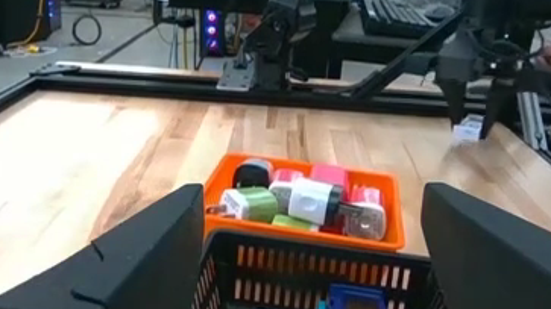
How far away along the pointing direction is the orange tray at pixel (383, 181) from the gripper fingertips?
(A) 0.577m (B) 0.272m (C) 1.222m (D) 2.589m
B

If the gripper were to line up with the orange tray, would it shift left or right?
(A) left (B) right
B

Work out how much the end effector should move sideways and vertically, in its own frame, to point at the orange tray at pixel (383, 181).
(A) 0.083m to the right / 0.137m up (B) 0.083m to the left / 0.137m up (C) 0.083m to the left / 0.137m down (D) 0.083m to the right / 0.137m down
D

